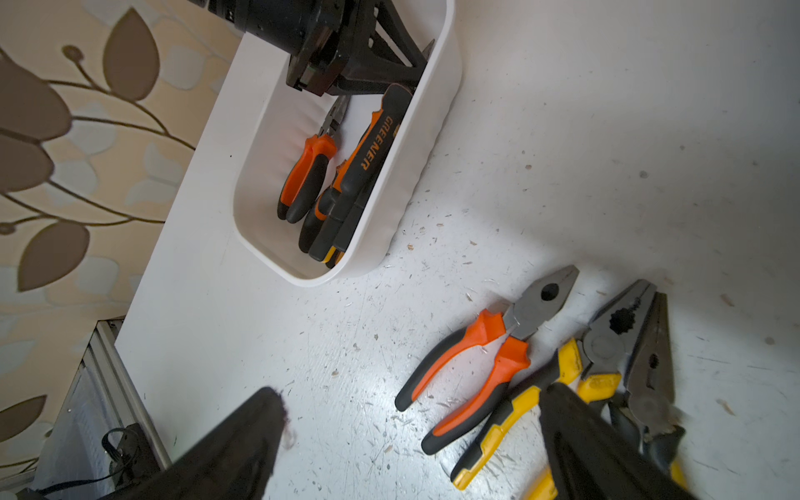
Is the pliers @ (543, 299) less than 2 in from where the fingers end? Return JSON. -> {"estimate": false}
